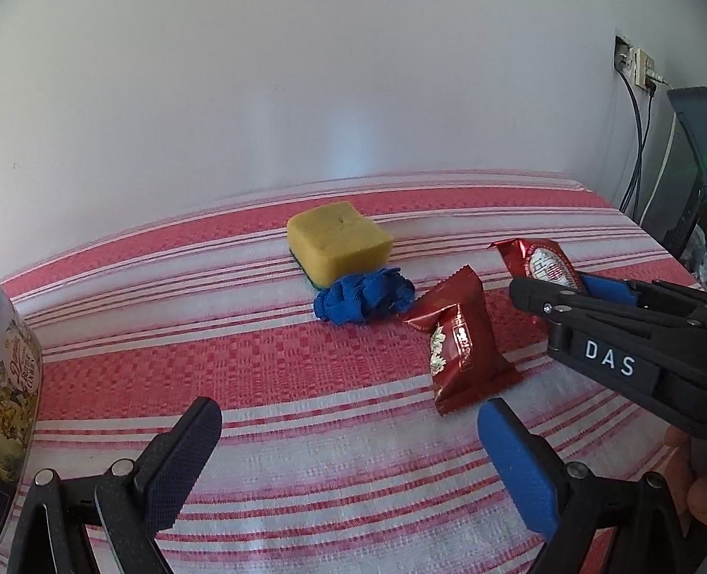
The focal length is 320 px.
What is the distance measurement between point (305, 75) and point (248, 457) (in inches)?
12.66

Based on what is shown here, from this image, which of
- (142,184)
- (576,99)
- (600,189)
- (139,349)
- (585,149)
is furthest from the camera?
(600,189)

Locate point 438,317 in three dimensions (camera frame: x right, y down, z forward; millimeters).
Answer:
(41, 14, 153)

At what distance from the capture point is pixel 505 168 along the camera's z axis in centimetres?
40.0

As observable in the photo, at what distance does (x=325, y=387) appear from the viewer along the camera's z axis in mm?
154

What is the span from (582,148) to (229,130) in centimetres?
52.3

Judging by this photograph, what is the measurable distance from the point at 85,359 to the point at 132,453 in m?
0.093

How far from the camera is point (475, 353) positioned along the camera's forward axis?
13.8 centimetres

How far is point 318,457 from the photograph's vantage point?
12.6 centimetres

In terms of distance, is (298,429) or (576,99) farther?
(576,99)

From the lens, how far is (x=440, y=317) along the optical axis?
0.152m

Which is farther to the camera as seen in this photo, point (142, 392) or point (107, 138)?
point (107, 138)

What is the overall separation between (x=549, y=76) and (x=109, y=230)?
60.2cm

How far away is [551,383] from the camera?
0.489 feet

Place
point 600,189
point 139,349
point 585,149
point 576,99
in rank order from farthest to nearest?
1. point 600,189
2. point 585,149
3. point 576,99
4. point 139,349

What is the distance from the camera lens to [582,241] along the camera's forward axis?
266 millimetres

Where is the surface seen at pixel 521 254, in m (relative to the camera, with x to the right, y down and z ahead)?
(0.091, -0.019, 0.160)

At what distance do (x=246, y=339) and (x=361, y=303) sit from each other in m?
0.072

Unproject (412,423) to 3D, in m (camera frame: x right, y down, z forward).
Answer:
(0.028, 0.063, 0.138)

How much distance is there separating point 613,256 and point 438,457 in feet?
0.919

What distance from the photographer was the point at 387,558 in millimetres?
91

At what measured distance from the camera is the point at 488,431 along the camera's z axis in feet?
0.312

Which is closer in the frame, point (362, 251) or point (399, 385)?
point (399, 385)
